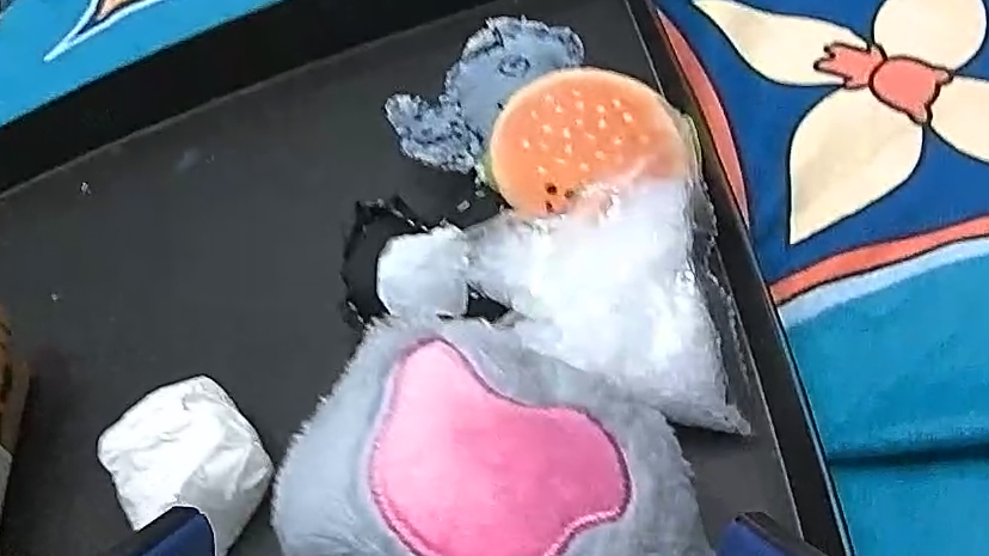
Operator: Would the burger plush be too wide to fit between fingers spread 0.025 m apart?
Robot: Yes.
Operator: Against the black tray @ column 154, row 260, is the burger plush positioned right or left in this shot?
Robot: Right.
Operator: Moving the white wad toward the burger plush: is that a move to the left or to the right in this view?
Robot: Right.
Operator: When the white wad is moved to the grey plush toy, does it go right or left in the photo?
Robot: Right.
